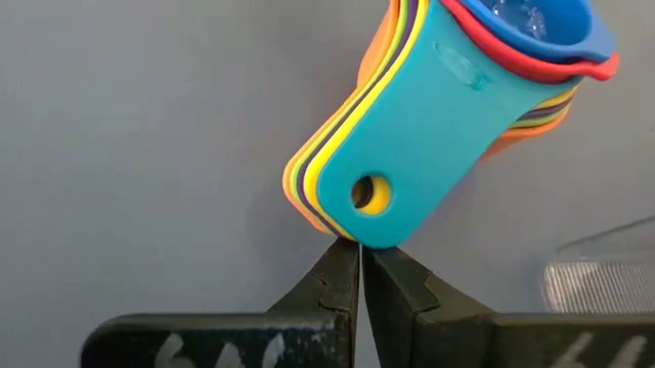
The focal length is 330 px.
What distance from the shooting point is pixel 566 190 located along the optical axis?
0.195 metres

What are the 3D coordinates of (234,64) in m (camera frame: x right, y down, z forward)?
(-0.044, -0.056, 0.151)

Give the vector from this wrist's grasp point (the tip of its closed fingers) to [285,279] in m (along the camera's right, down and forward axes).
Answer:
(-0.027, 0.016, 0.016)

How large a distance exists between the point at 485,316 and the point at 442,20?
83 mm

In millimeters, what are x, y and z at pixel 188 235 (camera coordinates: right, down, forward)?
(-52, 18, 120)

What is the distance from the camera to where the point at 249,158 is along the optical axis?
0.452ft

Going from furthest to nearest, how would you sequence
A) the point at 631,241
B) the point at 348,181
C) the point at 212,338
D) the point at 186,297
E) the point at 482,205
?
the point at 631,241 → the point at 482,205 → the point at 186,297 → the point at 348,181 → the point at 212,338

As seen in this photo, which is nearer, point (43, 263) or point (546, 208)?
point (43, 263)

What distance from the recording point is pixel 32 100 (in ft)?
0.390

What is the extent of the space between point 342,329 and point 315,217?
6.1cm

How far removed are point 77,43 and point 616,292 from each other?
28.7 cm

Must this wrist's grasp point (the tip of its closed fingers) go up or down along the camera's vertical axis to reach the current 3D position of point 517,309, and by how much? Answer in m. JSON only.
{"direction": "down", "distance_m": 0.039}

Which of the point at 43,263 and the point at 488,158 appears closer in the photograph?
the point at 43,263

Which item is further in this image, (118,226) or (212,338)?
(118,226)

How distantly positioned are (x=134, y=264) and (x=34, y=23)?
10.4 cm

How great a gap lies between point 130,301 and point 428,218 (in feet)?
0.407

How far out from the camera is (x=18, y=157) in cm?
11.1

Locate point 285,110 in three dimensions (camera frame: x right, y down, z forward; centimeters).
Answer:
(-2.1, -3.5, 15.1)

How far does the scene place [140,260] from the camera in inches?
4.44

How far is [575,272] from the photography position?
0.175 metres

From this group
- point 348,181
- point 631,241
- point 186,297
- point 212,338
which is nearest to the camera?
point 212,338

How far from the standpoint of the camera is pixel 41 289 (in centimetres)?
10.1

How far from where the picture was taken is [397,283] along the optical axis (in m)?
0.069

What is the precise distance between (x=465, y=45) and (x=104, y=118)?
129mm

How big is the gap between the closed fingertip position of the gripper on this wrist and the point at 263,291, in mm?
42

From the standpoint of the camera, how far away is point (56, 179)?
113mm

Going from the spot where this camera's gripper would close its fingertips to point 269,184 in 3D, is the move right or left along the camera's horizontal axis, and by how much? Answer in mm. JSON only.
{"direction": "left", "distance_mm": 35}
